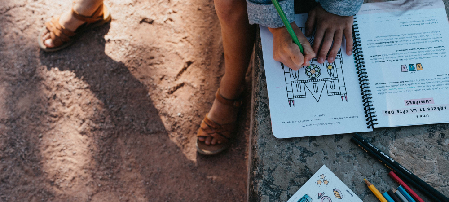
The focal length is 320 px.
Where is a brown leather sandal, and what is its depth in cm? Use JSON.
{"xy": [217, 129], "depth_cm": 70.1}
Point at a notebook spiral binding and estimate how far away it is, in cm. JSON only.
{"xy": [363, 77], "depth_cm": 46.6}
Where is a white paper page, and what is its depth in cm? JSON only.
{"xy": [312, 94], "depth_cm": 46.4}
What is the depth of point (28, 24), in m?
0.815
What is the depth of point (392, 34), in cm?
48.8
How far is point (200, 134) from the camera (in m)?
0.708
